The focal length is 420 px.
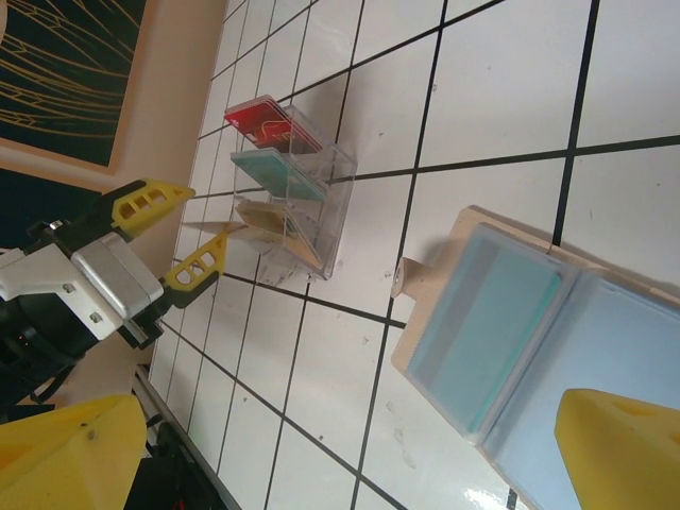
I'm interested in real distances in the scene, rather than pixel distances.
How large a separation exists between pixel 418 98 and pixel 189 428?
446 mm

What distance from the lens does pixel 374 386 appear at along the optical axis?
0.270m

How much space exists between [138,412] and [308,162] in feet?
0.818

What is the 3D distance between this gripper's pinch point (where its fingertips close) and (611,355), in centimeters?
12.5

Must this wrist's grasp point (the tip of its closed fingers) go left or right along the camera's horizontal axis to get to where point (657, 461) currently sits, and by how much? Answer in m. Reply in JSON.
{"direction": "right", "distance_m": 0.047}

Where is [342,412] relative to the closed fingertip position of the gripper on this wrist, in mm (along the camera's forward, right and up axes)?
(196, 0, -71)

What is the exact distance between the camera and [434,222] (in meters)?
0.255

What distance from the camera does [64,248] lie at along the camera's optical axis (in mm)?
215

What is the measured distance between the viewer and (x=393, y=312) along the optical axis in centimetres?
26.8

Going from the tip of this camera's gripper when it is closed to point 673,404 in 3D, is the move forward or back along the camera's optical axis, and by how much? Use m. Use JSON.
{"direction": "forward", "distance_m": 0.052}

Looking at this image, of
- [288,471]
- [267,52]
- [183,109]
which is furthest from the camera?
[183,109]

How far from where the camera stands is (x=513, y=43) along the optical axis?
0.758ft

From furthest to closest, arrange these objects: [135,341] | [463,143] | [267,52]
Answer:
[267,52]
[135,341]
[463,143]

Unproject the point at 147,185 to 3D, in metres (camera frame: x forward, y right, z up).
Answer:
(0.291, -0.134, 0.052)

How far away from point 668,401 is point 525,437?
0.188 feet

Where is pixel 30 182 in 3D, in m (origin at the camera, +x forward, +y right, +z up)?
(0.614, -0.458, 0.114)

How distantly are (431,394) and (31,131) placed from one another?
0.686m

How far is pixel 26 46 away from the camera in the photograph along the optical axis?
0.604 metres

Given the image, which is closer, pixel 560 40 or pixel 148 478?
pixel 560 40

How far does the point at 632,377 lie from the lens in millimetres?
155

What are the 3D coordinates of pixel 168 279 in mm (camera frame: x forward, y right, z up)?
(273, -112, -13)

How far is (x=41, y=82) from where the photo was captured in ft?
2.021

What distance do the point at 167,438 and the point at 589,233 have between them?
52.5cm

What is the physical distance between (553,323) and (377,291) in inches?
4.83

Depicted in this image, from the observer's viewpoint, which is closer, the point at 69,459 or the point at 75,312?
the point at 69,459

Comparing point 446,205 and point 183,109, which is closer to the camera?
point 446,205

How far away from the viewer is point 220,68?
25.81 inches
